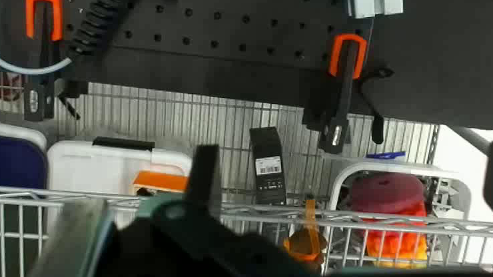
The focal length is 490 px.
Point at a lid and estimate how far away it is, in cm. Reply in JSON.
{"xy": [387, 193], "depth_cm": 96.7}
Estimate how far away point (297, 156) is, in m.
1.165
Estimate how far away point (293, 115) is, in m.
1.140
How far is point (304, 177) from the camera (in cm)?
117.8
